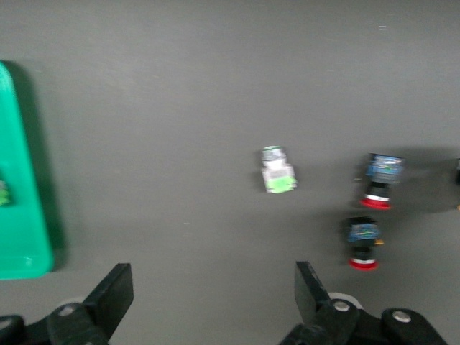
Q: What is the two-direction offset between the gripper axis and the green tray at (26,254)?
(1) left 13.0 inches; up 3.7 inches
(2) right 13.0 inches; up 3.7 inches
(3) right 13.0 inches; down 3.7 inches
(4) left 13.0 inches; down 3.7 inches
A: 4
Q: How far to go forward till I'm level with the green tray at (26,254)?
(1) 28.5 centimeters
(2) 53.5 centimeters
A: 1
